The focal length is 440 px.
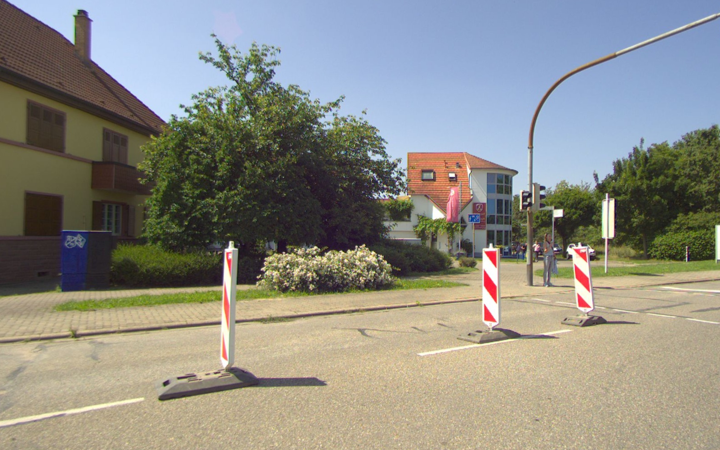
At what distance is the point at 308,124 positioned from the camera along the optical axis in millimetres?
16902

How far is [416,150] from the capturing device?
46.2 m

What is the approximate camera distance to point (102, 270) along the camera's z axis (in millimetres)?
12427

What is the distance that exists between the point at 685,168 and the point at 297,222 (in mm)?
36485

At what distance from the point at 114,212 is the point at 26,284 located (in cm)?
843

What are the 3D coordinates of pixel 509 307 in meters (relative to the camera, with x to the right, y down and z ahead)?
(3.00, 1.60, 8.84)

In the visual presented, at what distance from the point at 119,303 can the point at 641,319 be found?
374 inches

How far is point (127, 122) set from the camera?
20.9 metres

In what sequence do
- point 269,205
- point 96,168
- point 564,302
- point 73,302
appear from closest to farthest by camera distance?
point 73,302, point 564,302, point 269,205, point 96,168

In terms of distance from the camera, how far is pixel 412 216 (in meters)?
42.2

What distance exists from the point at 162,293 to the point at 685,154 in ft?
138

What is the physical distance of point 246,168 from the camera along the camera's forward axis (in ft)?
46.6

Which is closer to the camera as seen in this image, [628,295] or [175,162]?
[628,295]

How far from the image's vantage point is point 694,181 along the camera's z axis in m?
38.5

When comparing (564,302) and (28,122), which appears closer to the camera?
(564,302)

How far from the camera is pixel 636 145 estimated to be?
3878 centimetres

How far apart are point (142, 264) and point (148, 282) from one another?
55cm

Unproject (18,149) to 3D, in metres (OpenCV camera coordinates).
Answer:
(-11.81, -2.50, 15.40)

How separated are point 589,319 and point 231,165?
1158 centimetres

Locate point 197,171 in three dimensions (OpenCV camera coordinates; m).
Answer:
(-5.24, -1.65, 14.34)

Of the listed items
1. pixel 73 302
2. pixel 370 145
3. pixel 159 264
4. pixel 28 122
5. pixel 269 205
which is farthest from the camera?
pixel 370 145

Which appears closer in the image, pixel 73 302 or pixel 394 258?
pixel 73 302

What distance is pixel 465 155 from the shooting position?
43850 mm
